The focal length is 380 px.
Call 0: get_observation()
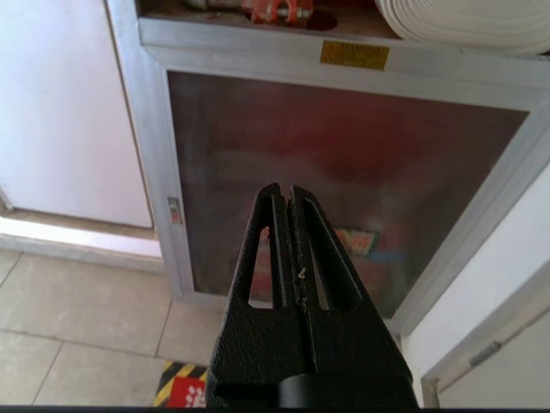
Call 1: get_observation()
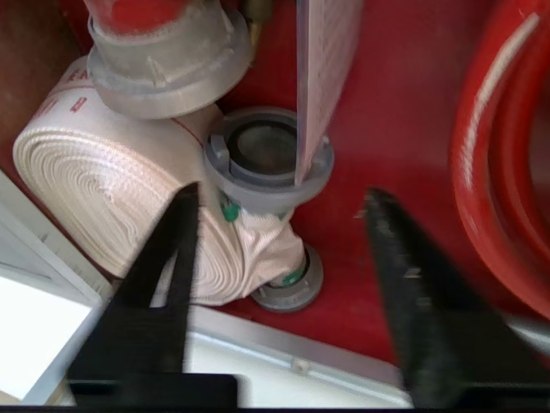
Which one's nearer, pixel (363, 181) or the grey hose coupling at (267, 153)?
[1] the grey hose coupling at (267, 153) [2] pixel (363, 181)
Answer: 1
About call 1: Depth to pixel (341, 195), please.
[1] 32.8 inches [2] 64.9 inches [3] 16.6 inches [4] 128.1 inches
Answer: 3
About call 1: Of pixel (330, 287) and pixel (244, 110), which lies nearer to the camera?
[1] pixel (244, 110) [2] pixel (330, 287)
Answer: 1
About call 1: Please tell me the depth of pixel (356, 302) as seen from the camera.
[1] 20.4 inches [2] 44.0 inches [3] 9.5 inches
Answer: 1
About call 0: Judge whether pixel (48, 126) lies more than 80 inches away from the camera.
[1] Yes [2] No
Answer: 2
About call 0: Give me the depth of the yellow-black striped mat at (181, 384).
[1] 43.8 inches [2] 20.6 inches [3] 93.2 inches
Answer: 1
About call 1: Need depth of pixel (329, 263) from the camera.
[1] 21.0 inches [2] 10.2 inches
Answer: 1
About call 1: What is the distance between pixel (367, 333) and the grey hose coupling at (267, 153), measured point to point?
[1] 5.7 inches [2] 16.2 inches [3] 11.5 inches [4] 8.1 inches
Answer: 3
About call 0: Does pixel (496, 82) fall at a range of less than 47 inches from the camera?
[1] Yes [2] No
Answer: 1
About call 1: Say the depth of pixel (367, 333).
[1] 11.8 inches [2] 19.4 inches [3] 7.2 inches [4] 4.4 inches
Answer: 2
